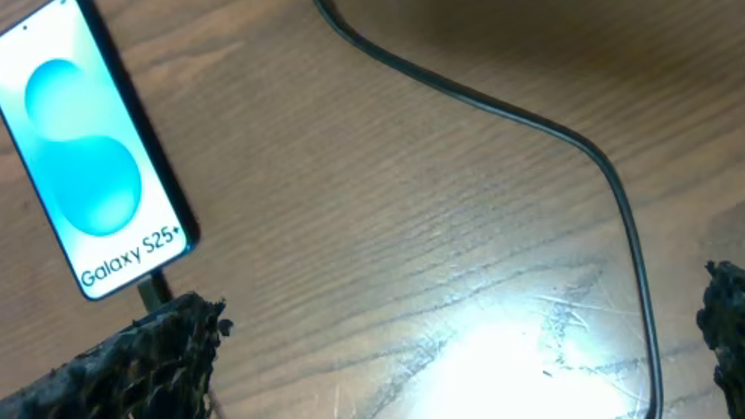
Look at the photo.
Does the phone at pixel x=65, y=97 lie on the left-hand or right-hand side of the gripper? left
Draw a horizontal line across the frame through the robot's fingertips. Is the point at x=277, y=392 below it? yes
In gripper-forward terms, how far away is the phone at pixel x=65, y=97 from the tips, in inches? 6.9 inches
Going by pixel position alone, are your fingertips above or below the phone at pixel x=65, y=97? below
